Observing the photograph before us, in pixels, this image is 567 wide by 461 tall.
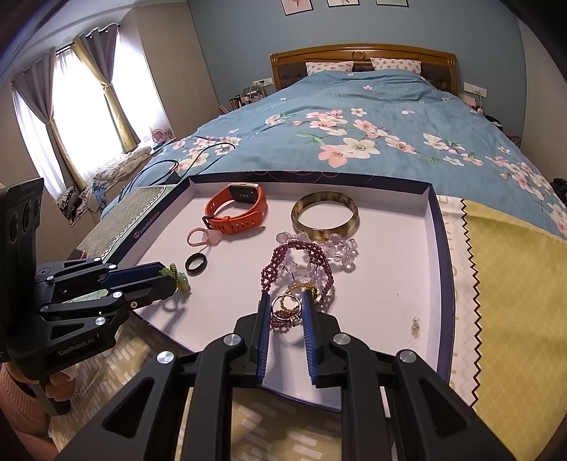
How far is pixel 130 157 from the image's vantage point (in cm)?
164.5

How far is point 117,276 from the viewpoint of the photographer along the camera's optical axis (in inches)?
5.33

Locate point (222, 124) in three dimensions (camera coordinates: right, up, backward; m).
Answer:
(-0.336, 0.653, -1.014)

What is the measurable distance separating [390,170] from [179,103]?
2519 millimetres

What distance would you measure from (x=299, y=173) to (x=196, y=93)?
273.6cm

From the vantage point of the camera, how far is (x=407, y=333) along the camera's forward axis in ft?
0.37

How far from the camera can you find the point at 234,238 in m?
0.20

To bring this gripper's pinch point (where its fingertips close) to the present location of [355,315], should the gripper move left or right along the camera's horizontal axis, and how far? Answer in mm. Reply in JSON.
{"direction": "right", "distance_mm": 45}

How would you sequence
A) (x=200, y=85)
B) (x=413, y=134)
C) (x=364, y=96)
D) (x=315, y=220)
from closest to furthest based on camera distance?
(x=315, y=220), (x=413, y=134), (x=364, y=96), (x=200, y=85)

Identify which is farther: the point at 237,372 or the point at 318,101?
the point at 318,101

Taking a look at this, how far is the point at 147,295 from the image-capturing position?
12.8 cm

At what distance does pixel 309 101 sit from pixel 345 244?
2.834ft

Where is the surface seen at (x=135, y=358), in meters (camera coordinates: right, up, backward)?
(-0.125, -0.095, -0.133)

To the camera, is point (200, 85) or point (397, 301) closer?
point (397, 301)

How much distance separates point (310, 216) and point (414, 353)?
15.7cm

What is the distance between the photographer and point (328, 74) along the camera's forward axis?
1365mm

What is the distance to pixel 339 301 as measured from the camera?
141 mm

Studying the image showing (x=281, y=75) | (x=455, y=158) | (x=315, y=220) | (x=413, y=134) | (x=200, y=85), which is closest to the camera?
(x=315, y=220)

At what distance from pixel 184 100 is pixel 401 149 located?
2.52m

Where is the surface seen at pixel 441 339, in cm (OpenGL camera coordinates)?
(8.5, -5.1, -8.8)

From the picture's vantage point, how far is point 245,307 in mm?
152

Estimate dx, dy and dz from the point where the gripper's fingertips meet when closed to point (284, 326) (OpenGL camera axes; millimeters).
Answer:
(-2, -17, -7)

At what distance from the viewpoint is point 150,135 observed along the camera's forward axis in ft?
6.56

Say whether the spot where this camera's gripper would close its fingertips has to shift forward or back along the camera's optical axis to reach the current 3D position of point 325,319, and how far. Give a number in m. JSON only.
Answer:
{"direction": "back", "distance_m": 0.034}

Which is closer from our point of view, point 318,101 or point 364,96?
point 318,101

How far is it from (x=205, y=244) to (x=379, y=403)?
199 millimetres

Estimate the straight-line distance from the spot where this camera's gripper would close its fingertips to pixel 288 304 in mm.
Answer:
15
